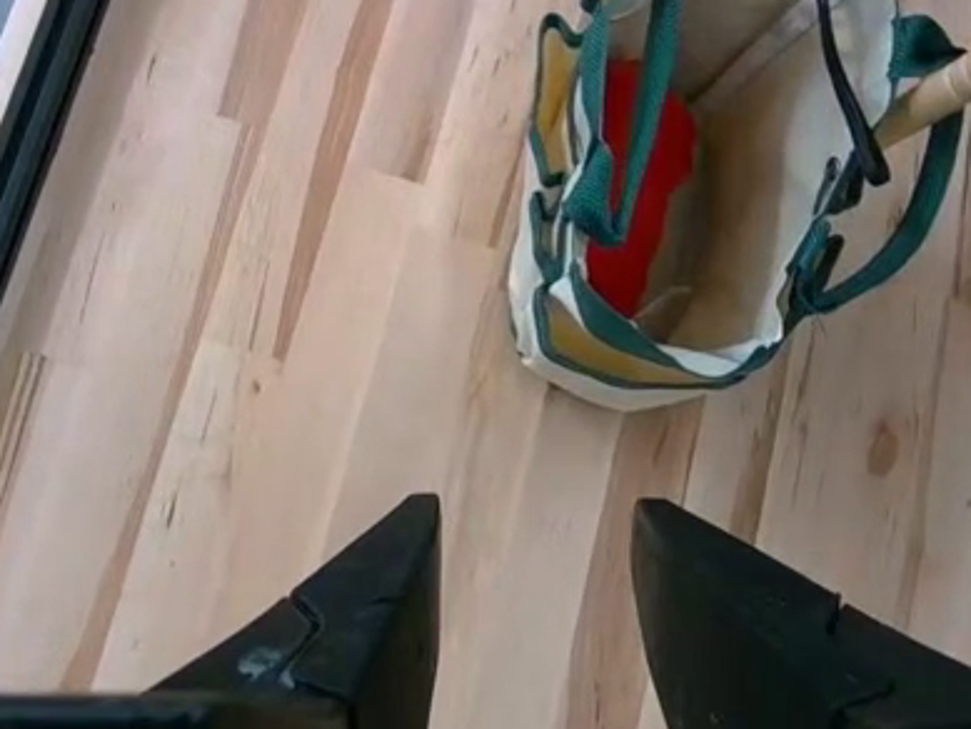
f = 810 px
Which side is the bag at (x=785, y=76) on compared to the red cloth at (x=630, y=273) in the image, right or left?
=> Right.
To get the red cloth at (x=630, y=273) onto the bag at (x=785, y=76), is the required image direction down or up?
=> Up.
